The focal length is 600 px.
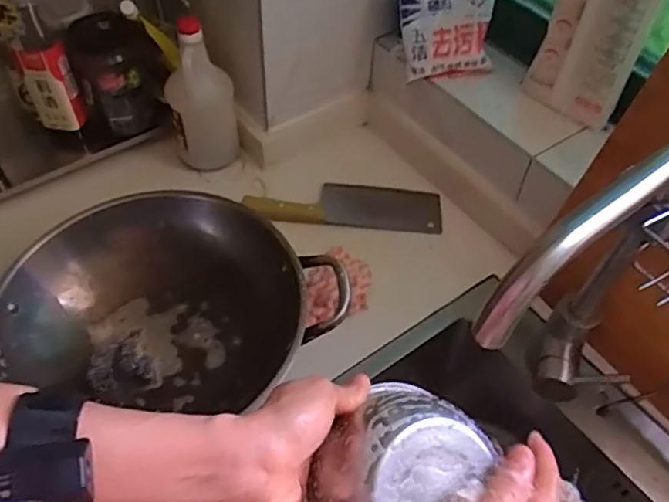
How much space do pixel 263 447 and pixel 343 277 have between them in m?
0.289

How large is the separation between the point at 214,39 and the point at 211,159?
0.555ft

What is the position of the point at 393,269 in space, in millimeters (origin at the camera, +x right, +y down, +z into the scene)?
(78, 24, 791)

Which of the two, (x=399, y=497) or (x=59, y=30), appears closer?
(x=399, y=497)

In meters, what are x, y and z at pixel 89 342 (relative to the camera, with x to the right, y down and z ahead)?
(-0.283, 0.106, 0.691)

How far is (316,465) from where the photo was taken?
1.395ft

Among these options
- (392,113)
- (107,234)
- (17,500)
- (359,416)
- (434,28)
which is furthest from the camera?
(392,113)

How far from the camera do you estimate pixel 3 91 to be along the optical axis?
0.891 metres

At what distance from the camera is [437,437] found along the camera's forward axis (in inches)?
16.08

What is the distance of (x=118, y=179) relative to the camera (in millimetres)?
866

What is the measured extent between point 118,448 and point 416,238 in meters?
0.551

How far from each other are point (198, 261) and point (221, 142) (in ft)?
0.728

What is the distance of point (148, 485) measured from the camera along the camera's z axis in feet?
1.138

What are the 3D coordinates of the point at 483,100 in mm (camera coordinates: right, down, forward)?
(228, -230, 924)

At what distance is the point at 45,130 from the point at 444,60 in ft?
1.946

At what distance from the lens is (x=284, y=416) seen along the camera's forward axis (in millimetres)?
379

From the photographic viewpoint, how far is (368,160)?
960 millimetres

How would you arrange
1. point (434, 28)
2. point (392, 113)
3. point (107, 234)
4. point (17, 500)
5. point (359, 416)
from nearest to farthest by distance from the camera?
point (17, 500) → point (359, 416) → point (107, 234) → point (434, 28) → point (392, 113)

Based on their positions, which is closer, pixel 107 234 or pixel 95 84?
pixel 107 234

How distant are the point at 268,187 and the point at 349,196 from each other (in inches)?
4.83

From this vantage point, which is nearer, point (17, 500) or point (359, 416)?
point (17, 500)

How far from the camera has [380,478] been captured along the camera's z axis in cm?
38.6

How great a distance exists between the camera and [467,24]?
2.608ft
